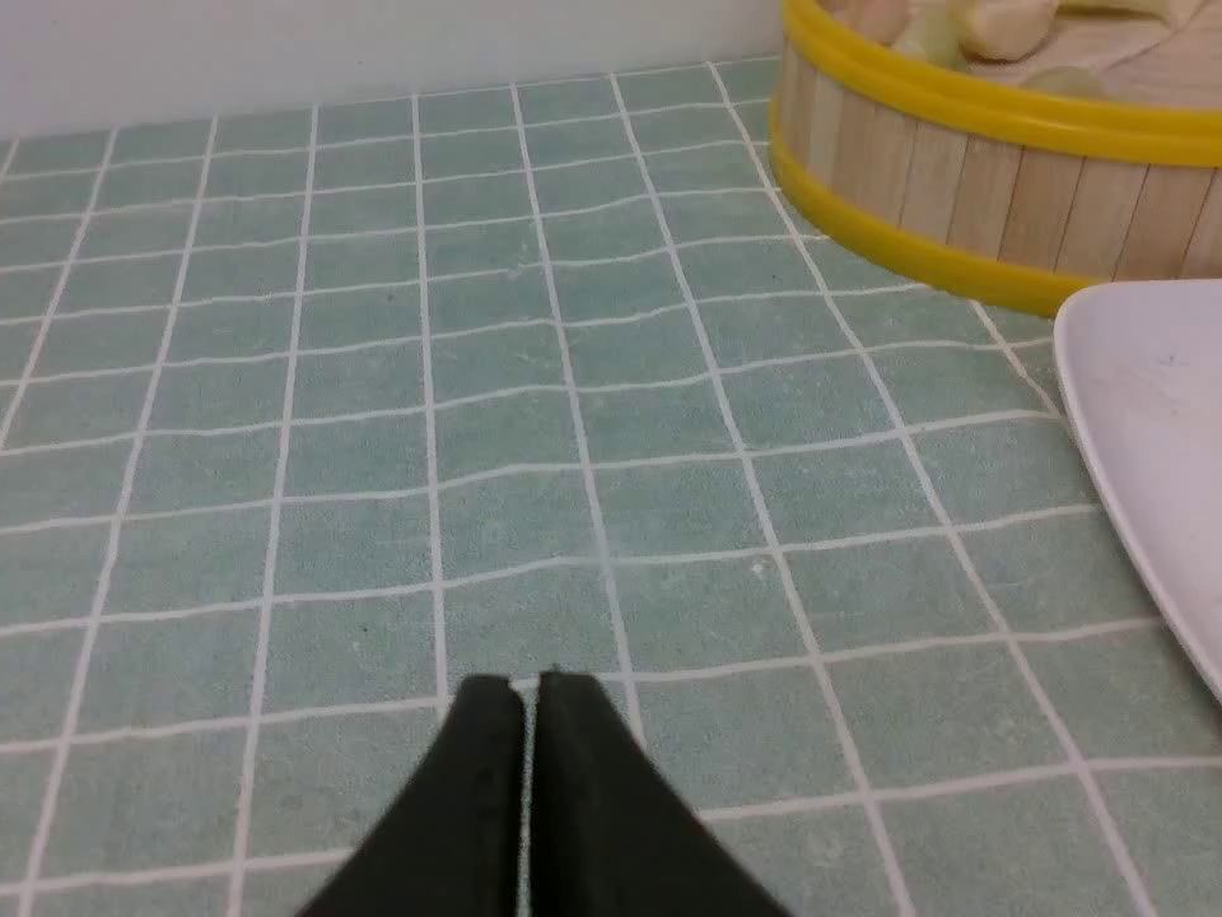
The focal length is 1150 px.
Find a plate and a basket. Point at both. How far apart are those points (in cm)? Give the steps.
Plate: at (1185, 352), depth ≈ 34.6 cm
Basket: at (1021, 195), depth ≈ 36.6 cm
Offset across the image ≈ 6.6 cm
Depth offset = 36.6 - 34.6 = 2.0 cm
Straight-line distance = √(offset across the image² + depth offset²) = √(6.6² + 2.0²) = 6.9 cm
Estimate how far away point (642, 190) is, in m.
0.47
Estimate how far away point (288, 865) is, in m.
0.26
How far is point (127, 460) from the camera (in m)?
0.37
